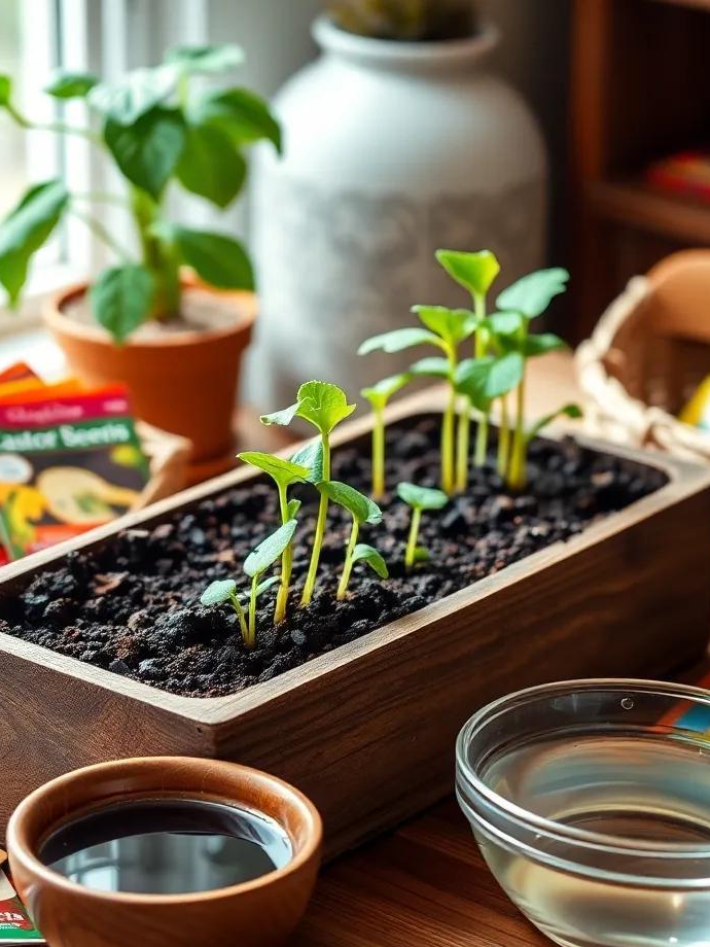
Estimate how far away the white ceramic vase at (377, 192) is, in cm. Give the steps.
Edges: (355, 34), (355, 397)
Real size ≈ 23.7 cm
Size in the image = 397 - 34 = 363 px
Focal length ≈ 2700 px
Distance = focal length × real size / size in the image = 2700 × 23.7 / 363 = 176.3 cm
